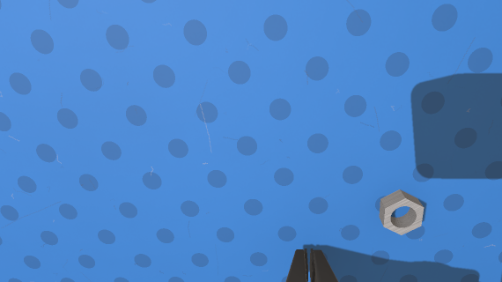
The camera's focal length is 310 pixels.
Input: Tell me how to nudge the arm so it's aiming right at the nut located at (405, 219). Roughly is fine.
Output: Right 4 cm, up 2 cm
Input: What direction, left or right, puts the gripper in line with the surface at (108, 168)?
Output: Left
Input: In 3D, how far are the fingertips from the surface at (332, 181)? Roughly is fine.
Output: Approx. 4 cm
